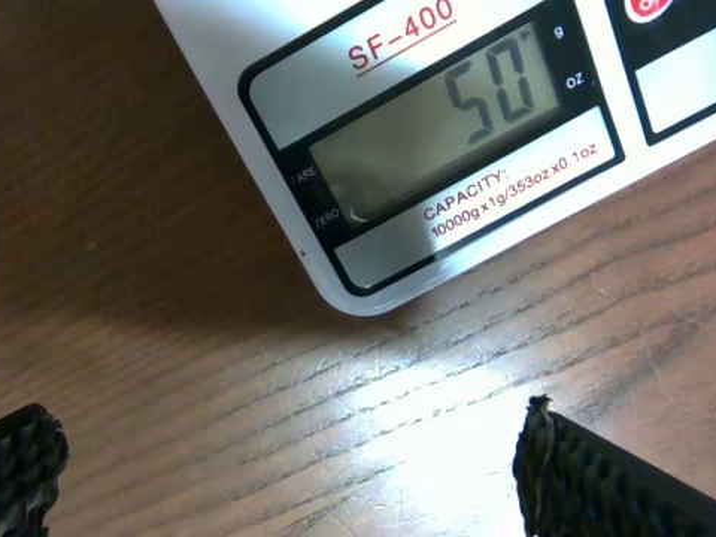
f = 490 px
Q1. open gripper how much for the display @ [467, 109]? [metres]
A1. 0.019

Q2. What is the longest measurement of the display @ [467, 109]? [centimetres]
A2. 5.1

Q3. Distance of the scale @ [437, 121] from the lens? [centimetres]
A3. 10.2

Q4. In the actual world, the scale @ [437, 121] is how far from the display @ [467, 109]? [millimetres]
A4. 7

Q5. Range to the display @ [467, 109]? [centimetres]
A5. 10.2

